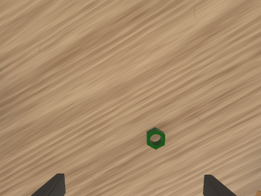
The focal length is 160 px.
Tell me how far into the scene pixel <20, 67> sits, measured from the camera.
14.3 cm
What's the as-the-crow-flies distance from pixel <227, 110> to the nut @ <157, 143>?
7.0 cm
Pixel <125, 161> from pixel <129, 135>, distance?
2.7 cm
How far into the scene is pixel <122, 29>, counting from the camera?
13.7 cm
